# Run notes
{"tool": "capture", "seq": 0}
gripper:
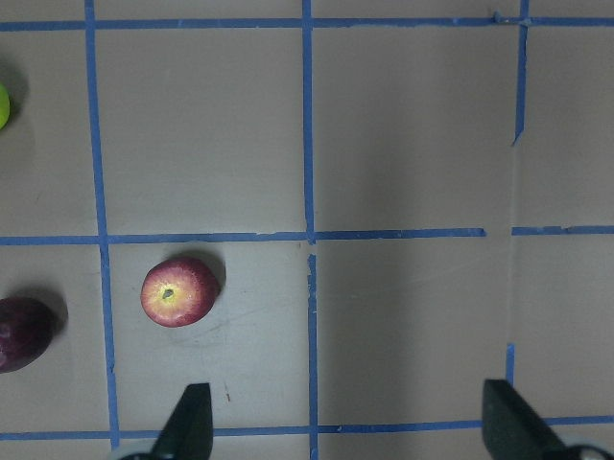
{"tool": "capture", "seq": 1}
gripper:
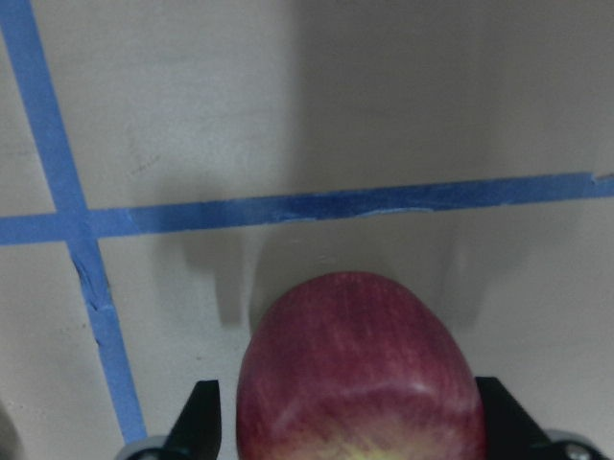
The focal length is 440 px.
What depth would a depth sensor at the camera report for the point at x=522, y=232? Estimated at 16.0 cm.
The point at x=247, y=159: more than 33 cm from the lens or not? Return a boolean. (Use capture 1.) false
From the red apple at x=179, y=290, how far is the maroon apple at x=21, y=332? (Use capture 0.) 17.1 cm or so.
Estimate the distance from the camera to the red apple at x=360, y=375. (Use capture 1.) It's roughly 11.6 cm from the lens.
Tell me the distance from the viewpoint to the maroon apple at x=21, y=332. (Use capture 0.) Approximately 46.0 cm.
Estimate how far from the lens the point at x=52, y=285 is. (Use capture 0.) About 51.6 cm from the camera.
